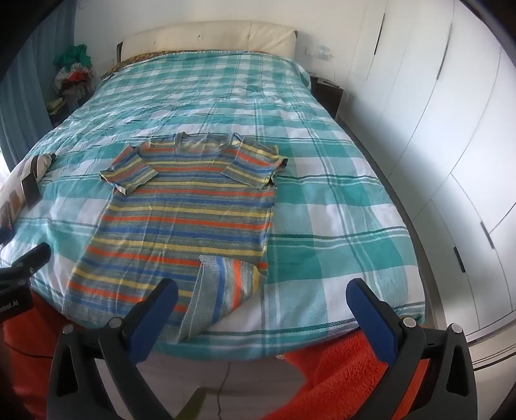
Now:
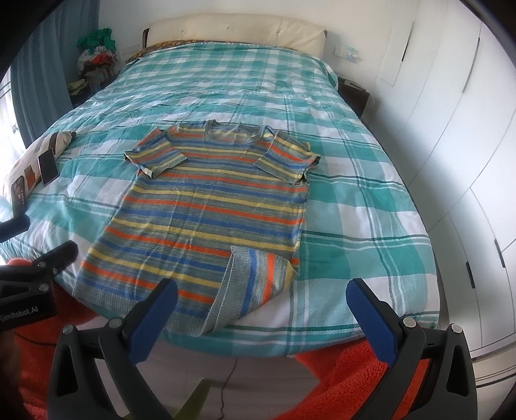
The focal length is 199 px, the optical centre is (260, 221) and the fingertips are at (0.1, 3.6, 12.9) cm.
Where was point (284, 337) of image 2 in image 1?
[259, 340]
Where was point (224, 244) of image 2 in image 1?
[194, 254]
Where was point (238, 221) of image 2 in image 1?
[207, 230]
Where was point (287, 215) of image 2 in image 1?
[255, 220]
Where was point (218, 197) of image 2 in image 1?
[187, 209]
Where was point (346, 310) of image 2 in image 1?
[319, 310]
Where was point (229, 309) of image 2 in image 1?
[201, 316]
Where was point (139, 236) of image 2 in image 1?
[117, 253]
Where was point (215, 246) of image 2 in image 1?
[186, 257]
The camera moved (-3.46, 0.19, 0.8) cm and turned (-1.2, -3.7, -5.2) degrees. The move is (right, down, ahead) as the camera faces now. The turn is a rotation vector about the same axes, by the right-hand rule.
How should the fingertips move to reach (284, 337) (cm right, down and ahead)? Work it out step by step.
Same point in image 1: (259, 340)
Lens distortion: too large to triangulate
Depth ~ 24.1 cm
Right of the camera ~ 3.4 cm
Down from the camera ~ 16.0 cm
Offset = (right, down, depth) - fingertips = (3.4, 16.0, 24.1) - (0.1, 3.6, 12.9) = (3.3, 12.4, 11.2) cm
Would closing now pinch that exact spot? no
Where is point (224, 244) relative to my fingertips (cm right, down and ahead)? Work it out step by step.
Same point in image 1: (194, 254)
Lens distortion: too large to triangulate
Depth ~ 30.4 cm
Right of the camera = (x - centre x) * depth / focal length = (224 - 260) * 30.4 / 199 = -5.5 cm
Down from the camera = (y - centre y) * depth / focal length = (244 - 221) * 30.4 / 199 = 3.5 cm
Offset = (right, down, depth) - fingertips = (-5.5, 3.5, 30.4) - (0.1, 3.6, 12.9) = (-5.6, -0.1, 17.5) cm
Would closing now pinch that exact spot? no
